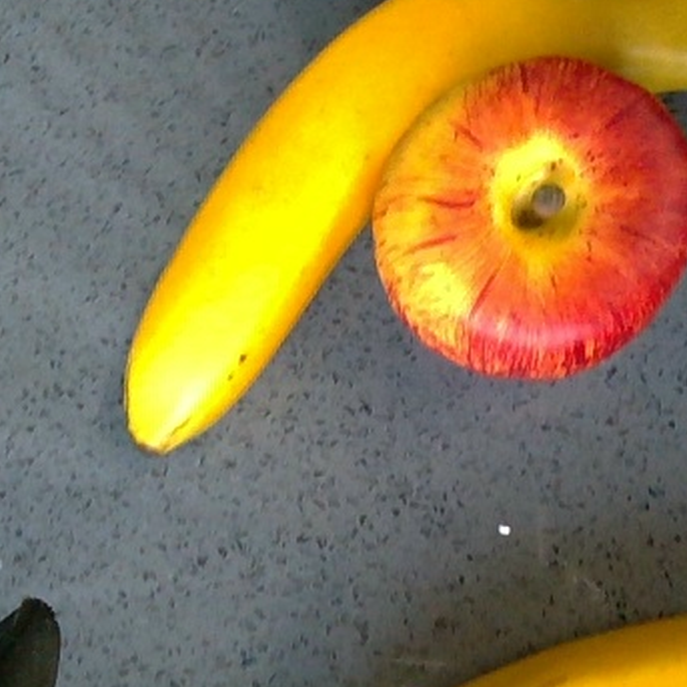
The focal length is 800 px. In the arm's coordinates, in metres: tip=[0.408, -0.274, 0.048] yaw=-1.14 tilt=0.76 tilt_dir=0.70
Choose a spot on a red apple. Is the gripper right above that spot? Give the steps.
Red apple: at (539, 199)
Going straight down, the gripper lands at: (436, 632)
Error right in the image ~ 0.028 m
Error up in the image ~ 0.089 m
Image right, in the arm's axes = (cos(yaw), sin(yaw)) = (cos(-1.14), sin(-1.14)) = (0.418, -0.909)
Image up, in the arm's axes = (-sin(yaw), cos(yaw)) = (0.909, 0.418)
Move = error right * image right + error up * image up = 0.028 * (0.418, -0.909) + 0.089 * (0.909, 0.418) = (0.093, 0.012) m
Goal = tip + move = (0.408, -0.274) + (0.093, 0.012) = (0.501, -0.262) m
Length of the move = sqrt(0.093**2 + 0.012**2) = 0.094 m
Lined up (within 0.02 m)? 0.094 >= 0.02, so no
